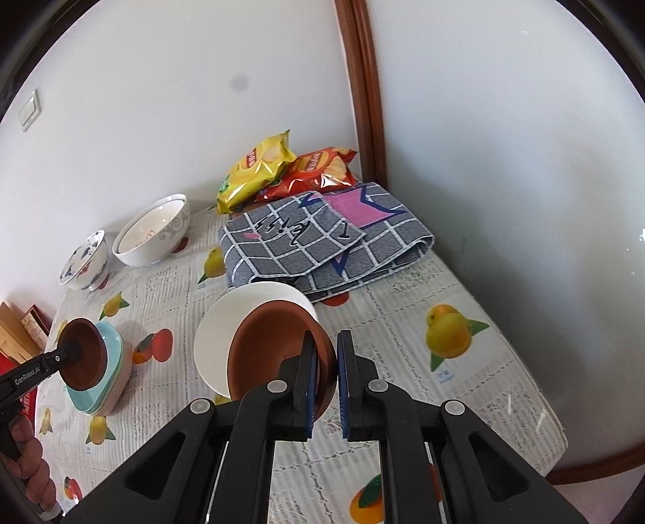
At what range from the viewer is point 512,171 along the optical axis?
248mm

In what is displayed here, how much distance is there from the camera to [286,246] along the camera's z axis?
32.7 centimetres

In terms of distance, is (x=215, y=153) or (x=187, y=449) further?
(x=215, y=153)

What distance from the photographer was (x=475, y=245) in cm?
38.7

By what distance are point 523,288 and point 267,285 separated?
36.9 cm

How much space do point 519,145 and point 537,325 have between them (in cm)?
26.7

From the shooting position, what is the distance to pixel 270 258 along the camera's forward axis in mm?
305

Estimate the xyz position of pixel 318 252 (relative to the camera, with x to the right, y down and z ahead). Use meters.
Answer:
(-0.011, -0.028, 0.312)

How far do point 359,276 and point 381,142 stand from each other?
0.417 m

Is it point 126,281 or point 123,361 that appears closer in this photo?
point 123,361

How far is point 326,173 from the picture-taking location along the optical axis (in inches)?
15.52

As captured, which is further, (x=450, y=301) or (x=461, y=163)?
(x=461, y=163)

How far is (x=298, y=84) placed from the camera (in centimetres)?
43.5

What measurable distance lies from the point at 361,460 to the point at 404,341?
5.06 inches

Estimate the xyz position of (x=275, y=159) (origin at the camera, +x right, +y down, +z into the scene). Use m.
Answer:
(-0.087, -0.196, 0.382)

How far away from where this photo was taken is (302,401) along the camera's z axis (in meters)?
0.070

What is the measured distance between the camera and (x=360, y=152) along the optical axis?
585mm
